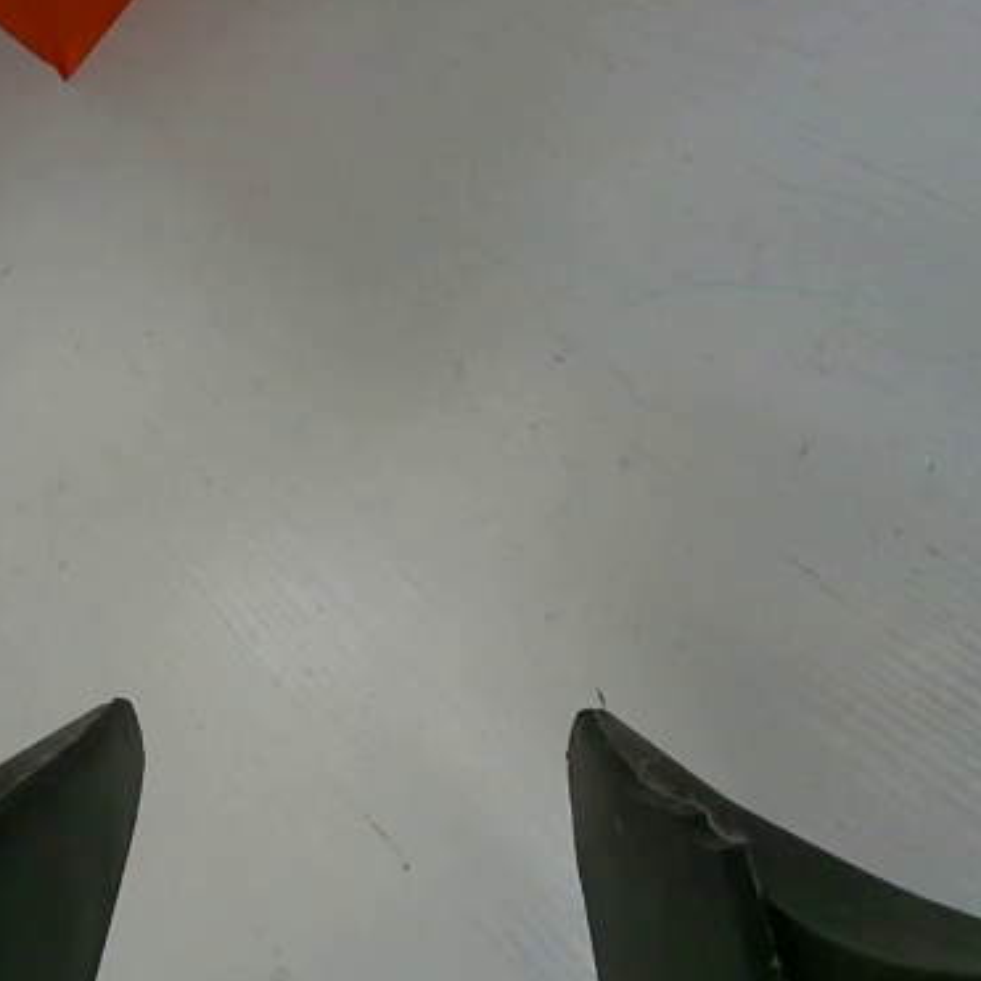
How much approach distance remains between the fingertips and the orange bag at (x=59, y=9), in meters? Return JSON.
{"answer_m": 0.385}

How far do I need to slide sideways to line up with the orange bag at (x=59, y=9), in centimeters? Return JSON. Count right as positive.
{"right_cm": -13.7}

